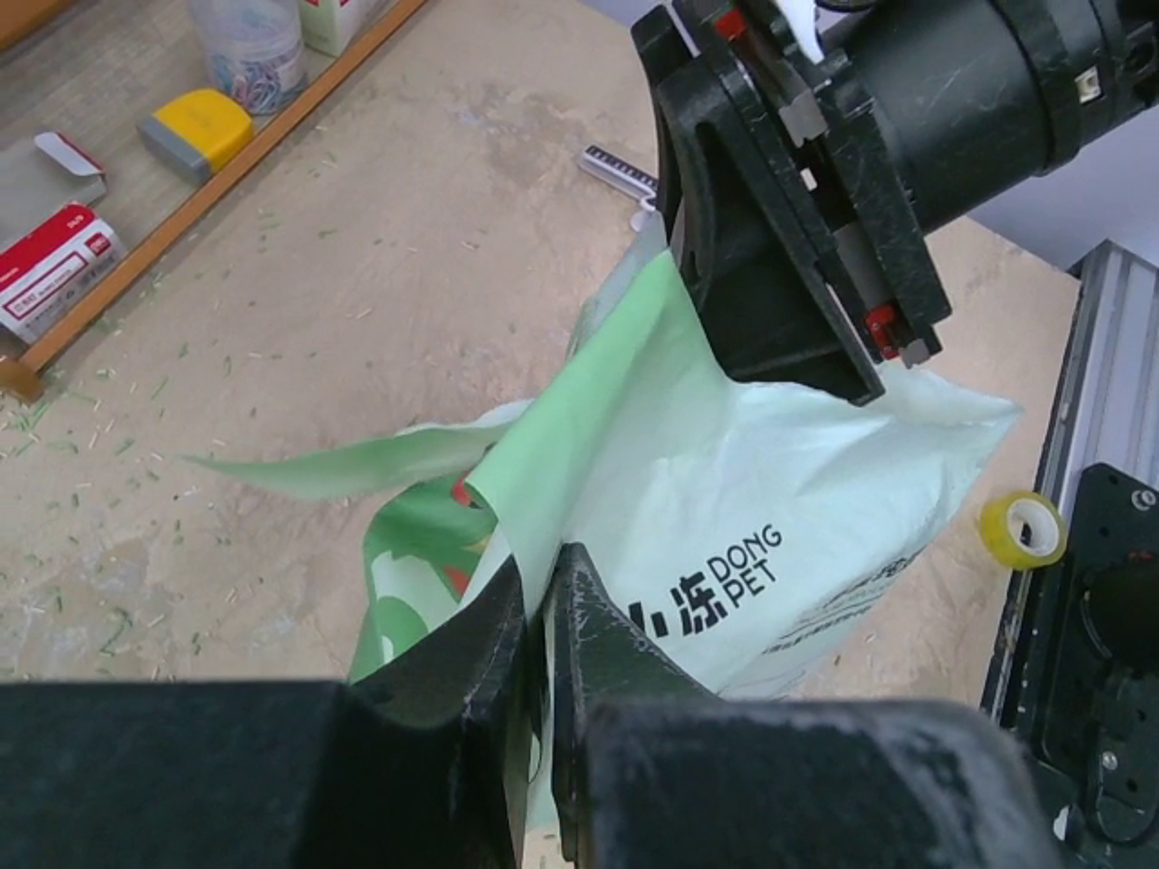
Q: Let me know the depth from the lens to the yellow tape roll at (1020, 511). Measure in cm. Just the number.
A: 43.8
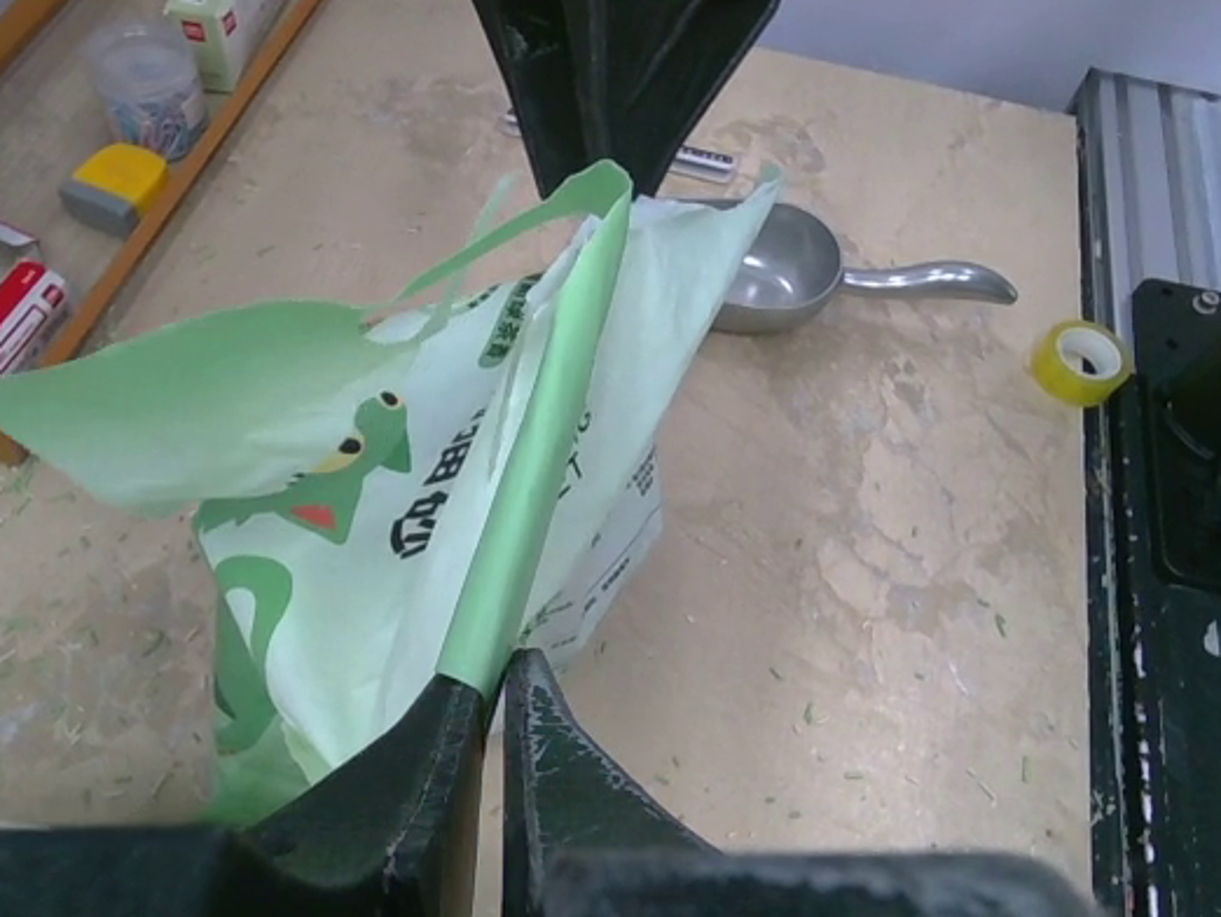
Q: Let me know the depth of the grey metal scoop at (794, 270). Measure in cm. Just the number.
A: 52.1
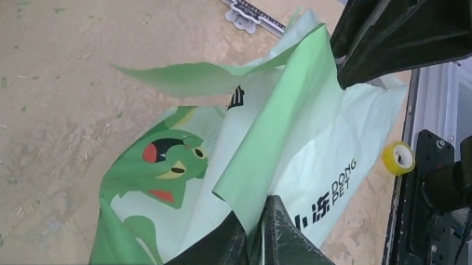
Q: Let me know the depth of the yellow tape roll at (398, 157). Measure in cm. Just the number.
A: 53.5
